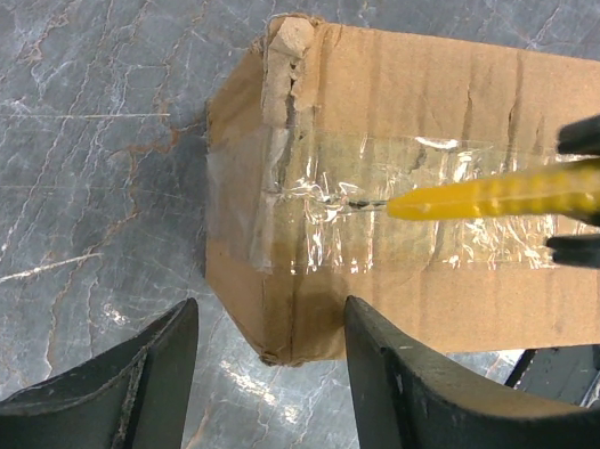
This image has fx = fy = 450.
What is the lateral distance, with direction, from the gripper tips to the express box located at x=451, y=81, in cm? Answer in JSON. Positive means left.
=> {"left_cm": -6.1}
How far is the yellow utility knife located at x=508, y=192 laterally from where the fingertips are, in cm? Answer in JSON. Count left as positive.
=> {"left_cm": -4.6}
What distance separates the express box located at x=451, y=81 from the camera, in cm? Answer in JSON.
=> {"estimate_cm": 14.8}
